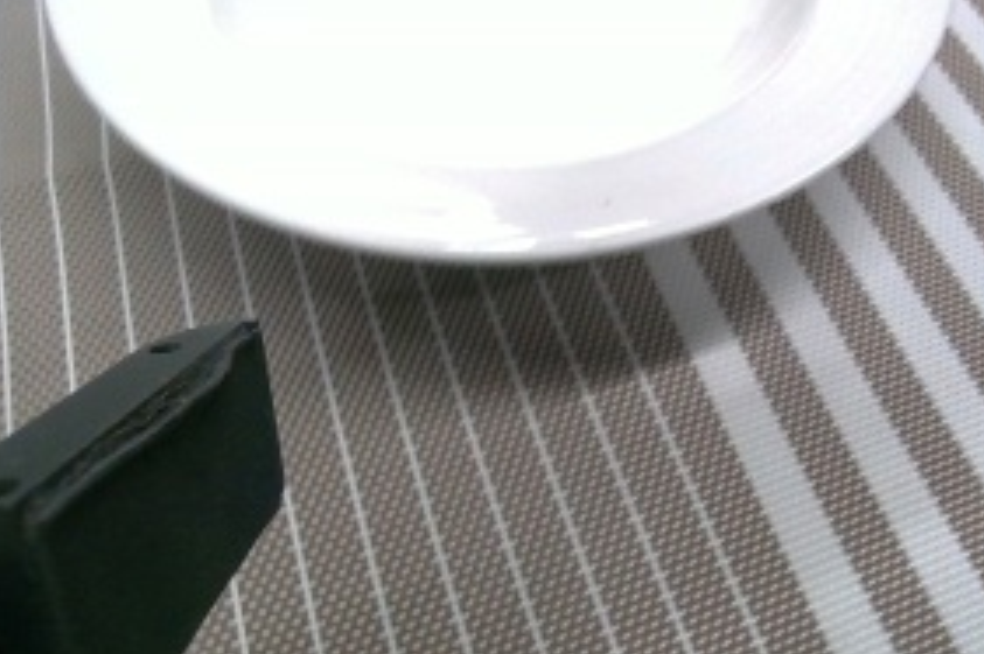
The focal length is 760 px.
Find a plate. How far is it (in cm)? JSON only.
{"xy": [446, 99], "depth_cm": 19.1}
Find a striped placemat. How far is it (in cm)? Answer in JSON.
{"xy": [656, 547], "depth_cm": 14.9}
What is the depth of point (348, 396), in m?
0.161
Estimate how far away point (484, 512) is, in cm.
15.1
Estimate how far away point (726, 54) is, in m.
0.197
